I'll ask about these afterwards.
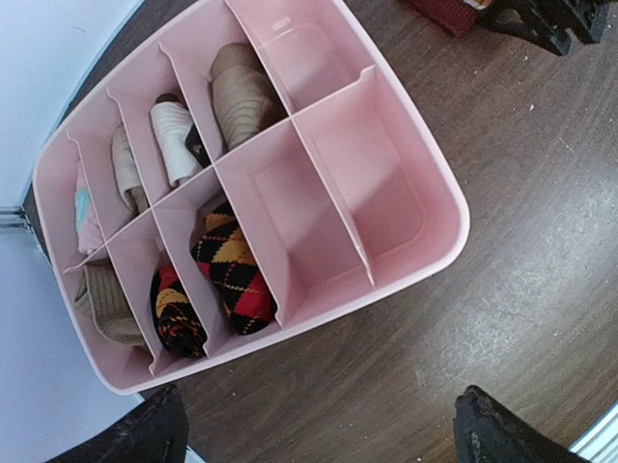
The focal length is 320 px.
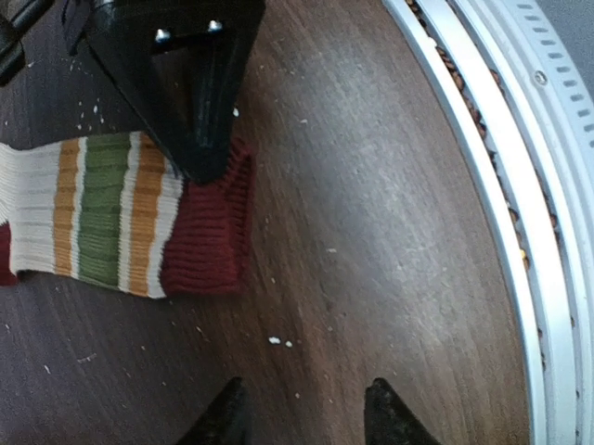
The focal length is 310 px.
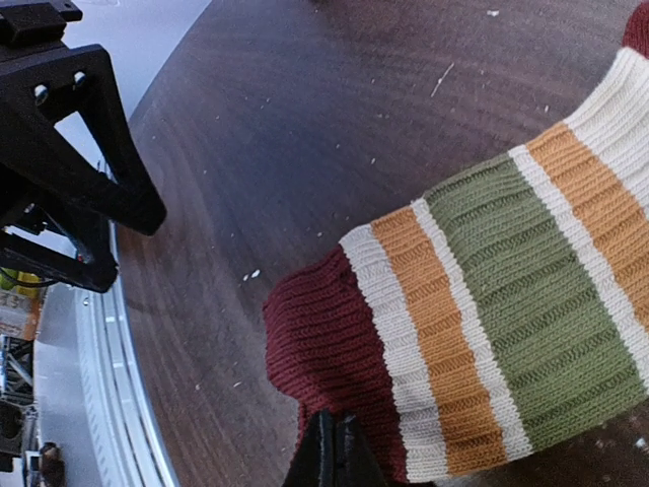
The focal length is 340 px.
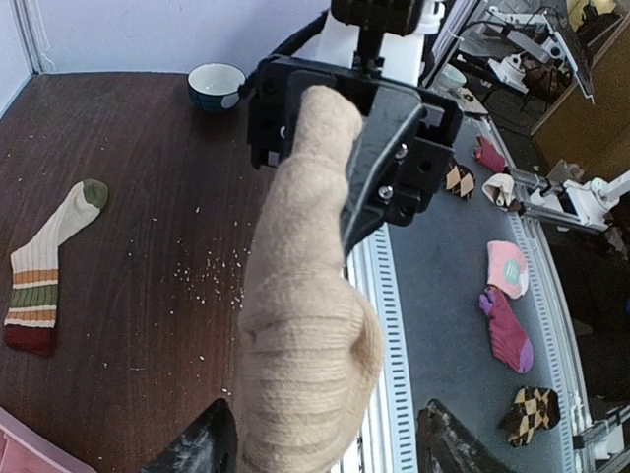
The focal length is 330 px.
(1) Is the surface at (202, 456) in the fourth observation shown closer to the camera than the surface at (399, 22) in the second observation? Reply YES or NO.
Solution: YES
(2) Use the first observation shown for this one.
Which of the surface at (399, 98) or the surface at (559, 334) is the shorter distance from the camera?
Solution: surface at (399, 98)
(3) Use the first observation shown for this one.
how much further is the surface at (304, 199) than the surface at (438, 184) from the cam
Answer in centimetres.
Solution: 7.9
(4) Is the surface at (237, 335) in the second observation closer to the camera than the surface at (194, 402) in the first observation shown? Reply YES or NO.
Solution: YES
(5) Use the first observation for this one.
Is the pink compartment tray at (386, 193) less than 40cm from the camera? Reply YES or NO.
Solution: YES
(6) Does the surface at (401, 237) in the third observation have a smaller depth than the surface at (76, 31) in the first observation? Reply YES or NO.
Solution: YES
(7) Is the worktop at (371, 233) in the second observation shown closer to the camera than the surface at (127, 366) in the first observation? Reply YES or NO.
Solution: YES
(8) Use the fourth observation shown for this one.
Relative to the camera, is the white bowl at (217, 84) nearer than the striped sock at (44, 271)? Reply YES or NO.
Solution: NO
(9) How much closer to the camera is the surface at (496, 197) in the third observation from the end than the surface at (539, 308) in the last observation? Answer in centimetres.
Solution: 43.2
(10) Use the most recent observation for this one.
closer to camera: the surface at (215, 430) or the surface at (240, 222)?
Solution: surface at (215, 430)
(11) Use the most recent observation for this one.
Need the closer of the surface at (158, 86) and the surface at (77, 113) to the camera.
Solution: surface at (77, 113)
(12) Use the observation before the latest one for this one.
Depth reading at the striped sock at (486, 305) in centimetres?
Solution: 8.7
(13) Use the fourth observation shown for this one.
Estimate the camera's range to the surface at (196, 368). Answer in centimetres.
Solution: 38.0
